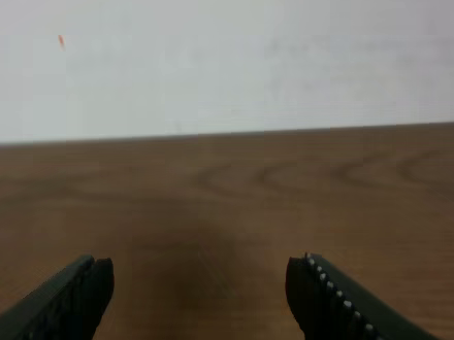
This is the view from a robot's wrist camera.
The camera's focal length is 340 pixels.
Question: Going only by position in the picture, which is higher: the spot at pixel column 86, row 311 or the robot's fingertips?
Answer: The robot's fingertips are higher in the picture.

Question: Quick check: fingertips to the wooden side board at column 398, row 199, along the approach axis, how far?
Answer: Something like 30.4 centimetres.

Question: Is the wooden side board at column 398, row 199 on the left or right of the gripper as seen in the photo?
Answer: From what I can see, right.

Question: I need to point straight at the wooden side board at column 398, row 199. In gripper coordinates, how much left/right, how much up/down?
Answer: Go 26.4 centimetres to the right and 17.7 centimetres down.

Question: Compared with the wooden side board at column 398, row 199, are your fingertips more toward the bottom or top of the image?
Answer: The fingertips are closer to the bottom edge than the wooden side board at column 398, row 199.

